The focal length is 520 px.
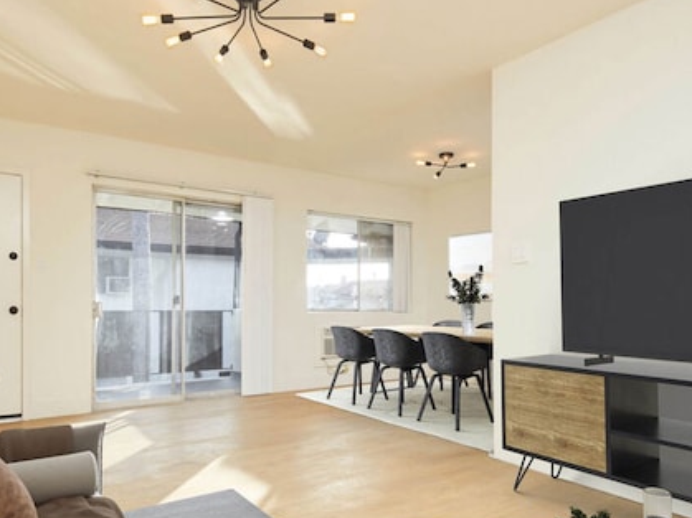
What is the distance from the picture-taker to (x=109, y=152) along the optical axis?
501 cm

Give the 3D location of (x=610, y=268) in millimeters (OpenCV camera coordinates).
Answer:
(1331, 51, 2696)

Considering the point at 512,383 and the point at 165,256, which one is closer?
the point at 512,383

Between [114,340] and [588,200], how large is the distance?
4403mm

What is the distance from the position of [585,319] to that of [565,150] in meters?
1.01

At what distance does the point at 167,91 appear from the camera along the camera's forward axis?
3.94m

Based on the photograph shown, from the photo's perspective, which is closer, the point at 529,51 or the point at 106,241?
the point at 529,51

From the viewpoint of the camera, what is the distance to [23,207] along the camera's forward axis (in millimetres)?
4527

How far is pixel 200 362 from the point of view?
562 centimetres

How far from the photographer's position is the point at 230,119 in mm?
4542

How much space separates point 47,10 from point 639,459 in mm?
3773

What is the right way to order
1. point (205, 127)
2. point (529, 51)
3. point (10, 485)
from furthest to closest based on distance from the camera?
point (205, 127)
point (529, 51)
point (10, 485)

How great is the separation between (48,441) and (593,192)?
2.89 metres

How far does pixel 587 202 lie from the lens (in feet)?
9.26

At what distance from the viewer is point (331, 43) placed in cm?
325

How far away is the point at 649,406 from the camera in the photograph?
8.42 feet

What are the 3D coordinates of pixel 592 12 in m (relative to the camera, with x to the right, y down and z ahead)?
(1.33, -1.33, 2.95)

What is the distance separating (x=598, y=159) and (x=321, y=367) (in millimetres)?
4215

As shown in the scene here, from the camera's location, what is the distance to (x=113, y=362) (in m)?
5.08

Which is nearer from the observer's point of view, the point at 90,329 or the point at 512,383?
the point at 512,383

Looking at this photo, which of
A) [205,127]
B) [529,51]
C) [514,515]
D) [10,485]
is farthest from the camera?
[205,127]

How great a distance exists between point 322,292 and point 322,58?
3.63 m

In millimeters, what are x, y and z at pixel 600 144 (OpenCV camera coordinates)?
(1399, -628, 2977)
